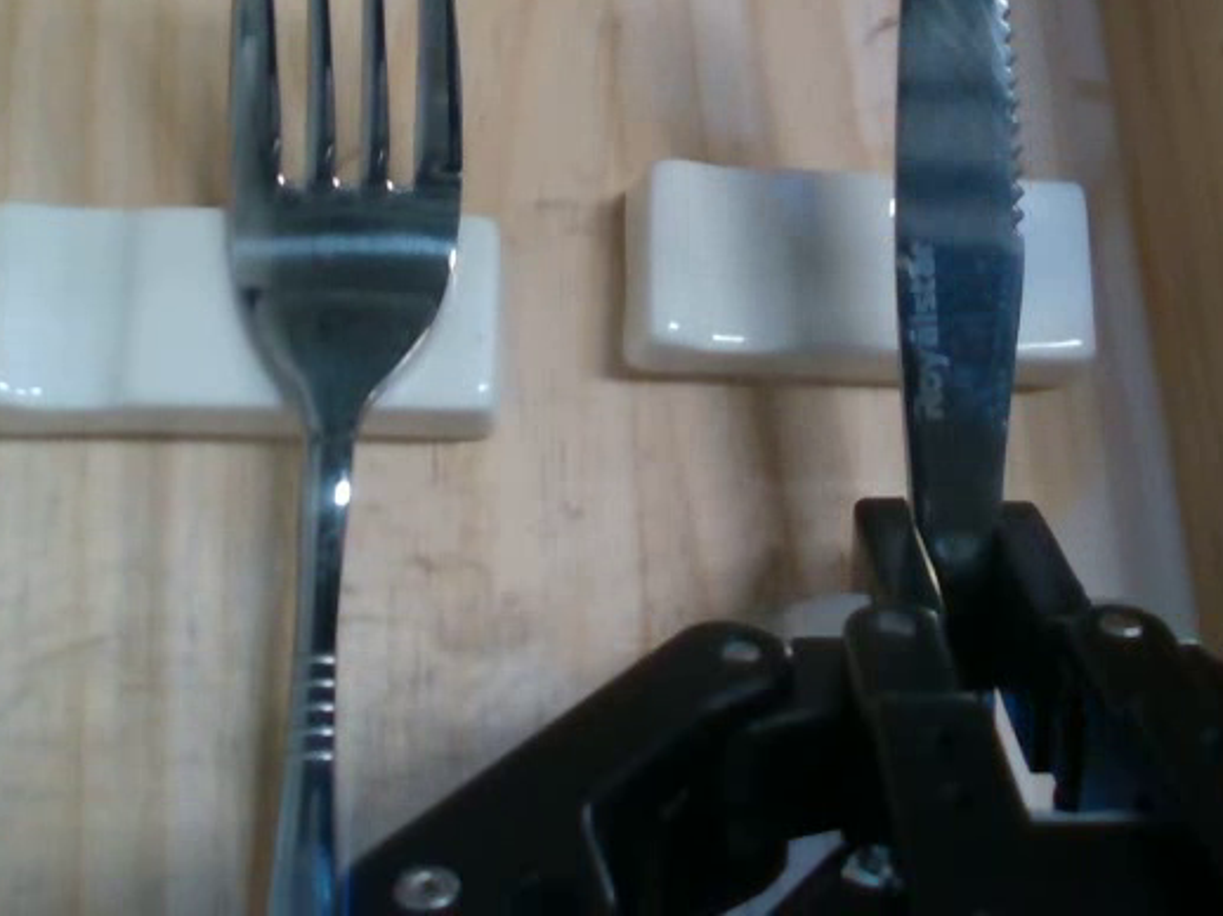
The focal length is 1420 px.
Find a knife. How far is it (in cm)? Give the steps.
Location: (955, 232)
Endpoints: (896, 192), (1023, 192)
Span in the image = 1023 − 896 = 127 px
True span ≈ 1.5 cm
Distance from the camera = focal length × true span / span in the image = 1420 × 1.5 / 127 = 16.8 cm
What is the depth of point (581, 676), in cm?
21.8
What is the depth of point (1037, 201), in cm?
23.3
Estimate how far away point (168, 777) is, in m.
0.205
